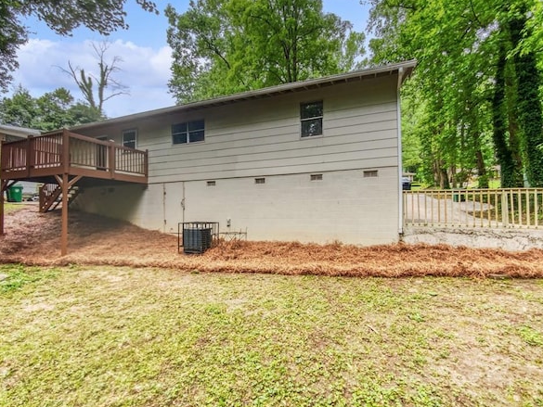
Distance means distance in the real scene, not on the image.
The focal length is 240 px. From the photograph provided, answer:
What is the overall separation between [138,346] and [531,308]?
5216 mm

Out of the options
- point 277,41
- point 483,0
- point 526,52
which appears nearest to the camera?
point 526,52

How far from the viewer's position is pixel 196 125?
8.80 meters

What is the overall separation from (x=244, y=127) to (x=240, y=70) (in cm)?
825

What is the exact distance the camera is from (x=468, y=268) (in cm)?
460

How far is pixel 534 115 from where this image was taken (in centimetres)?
750

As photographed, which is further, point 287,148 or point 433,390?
point 287,148

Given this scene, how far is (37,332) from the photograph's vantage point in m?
3.27

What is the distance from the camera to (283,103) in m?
7.47

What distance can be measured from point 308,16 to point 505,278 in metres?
15.5

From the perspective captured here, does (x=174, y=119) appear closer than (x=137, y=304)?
No

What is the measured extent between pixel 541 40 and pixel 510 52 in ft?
2.23

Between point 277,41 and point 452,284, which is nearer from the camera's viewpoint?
point 452,284

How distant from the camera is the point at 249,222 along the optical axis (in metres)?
7.79

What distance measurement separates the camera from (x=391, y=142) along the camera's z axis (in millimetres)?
6224

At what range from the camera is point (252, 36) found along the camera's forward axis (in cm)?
1371

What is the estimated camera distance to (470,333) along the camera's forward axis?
2.83m

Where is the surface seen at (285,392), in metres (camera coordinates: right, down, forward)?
(0.12, 1.61, 2.07)

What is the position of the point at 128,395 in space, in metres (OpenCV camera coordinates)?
(-1.23, 1.67, 2.15)

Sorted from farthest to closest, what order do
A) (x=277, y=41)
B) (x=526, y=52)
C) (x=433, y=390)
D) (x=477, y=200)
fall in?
(x=277, y=41) → (x=477, y=200) → (x=526, y=52) → (x=433, y=390)

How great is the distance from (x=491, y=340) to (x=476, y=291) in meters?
1.58

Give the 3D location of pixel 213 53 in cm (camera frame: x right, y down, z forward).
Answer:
(-388, -1012, 1652)

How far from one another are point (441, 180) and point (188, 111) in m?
16.2
